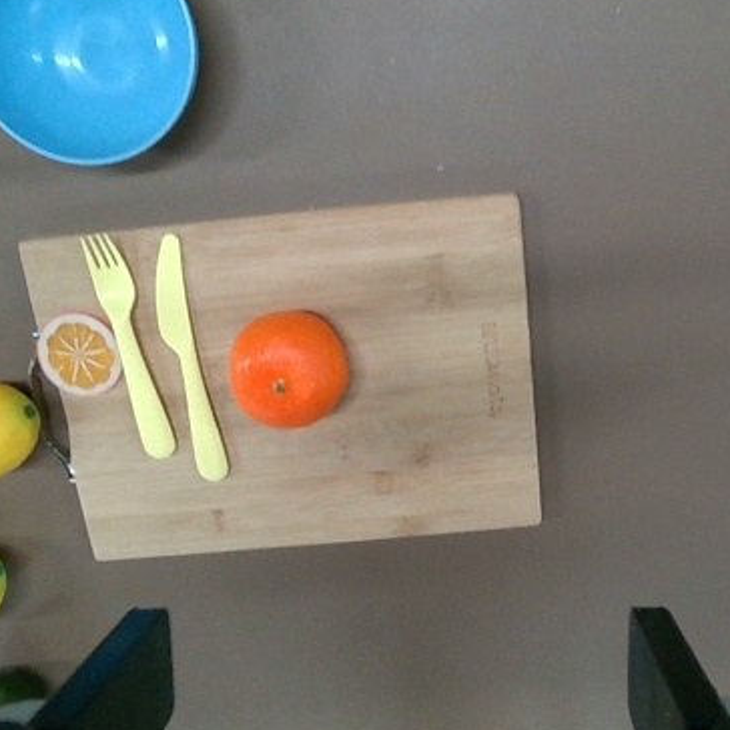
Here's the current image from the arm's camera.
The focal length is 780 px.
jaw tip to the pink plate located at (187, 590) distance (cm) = pink plate not visible
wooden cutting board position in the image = (404, 283)
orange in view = yes
